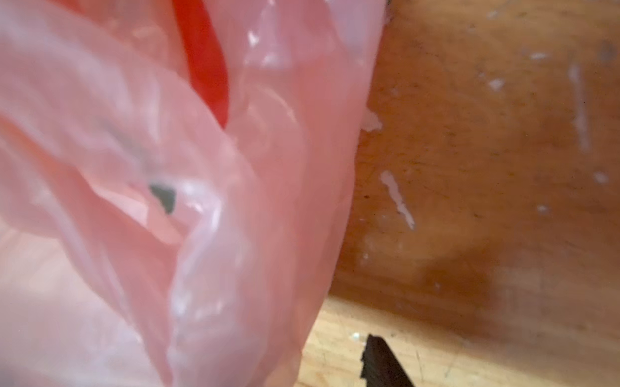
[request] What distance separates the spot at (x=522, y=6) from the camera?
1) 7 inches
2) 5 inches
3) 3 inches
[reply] 3
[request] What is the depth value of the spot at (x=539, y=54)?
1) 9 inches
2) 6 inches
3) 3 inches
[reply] 3
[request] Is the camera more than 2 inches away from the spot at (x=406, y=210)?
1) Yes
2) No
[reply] 1
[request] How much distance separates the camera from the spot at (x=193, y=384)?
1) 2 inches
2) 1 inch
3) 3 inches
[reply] 3
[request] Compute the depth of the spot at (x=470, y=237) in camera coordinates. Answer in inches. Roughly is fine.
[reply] 4 inches.
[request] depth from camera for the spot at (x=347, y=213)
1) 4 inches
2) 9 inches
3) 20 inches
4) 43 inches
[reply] 1
